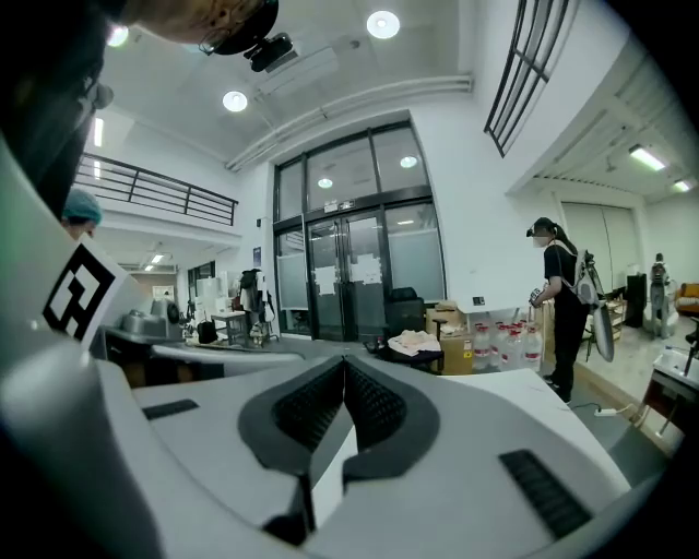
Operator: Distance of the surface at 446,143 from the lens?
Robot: Roughly 7.0 feet.
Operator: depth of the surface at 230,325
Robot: The camera is 10.3 feet from the surface at 230,325.
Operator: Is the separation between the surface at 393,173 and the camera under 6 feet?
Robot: No
